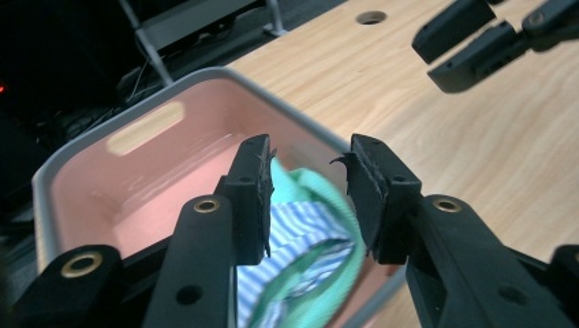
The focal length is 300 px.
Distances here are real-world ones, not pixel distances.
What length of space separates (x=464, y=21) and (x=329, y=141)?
0.11 meters

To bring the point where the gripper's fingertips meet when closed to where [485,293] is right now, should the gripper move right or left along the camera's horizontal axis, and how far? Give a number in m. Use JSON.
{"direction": "right", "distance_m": 0.022}

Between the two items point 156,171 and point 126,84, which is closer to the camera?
point 156,171

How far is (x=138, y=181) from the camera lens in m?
0.32

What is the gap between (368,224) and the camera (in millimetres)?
89

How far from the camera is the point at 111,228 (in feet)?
0.98

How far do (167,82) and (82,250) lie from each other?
70.09 inches

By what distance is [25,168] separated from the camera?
1.21 meters

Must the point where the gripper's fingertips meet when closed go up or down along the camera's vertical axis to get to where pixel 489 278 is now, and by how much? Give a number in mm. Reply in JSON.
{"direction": "down", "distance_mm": 18}

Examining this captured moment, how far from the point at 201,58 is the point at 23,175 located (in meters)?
1.16

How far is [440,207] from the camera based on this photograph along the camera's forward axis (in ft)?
0.23

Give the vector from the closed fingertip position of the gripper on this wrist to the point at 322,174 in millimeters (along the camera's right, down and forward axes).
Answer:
(18, 6, 134)

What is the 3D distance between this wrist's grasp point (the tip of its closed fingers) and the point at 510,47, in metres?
0.12

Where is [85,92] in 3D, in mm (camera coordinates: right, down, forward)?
(-1042, -367, 1499)

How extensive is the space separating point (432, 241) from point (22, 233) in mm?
1670

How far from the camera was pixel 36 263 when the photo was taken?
3.800ft

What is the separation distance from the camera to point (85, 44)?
1.29 metres

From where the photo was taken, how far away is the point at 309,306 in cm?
21.2

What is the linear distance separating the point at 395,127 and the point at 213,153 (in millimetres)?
207

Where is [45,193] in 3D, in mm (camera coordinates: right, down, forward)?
(-193, 23, 233)

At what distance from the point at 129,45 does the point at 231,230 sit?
6.448 ft

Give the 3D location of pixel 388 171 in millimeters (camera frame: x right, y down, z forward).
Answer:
(27, 2, 81)

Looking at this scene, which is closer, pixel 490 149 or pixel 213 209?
pixel 213 209

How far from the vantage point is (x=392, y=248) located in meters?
0.08

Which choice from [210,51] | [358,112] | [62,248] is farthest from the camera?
[210,51]

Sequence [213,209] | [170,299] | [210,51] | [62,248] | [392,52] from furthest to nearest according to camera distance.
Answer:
1. [210,51]
2. [392,52]
3. [62,248]
4. [213,209]
5. [170,299]

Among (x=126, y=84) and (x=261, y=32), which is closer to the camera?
(x=126, y=84)
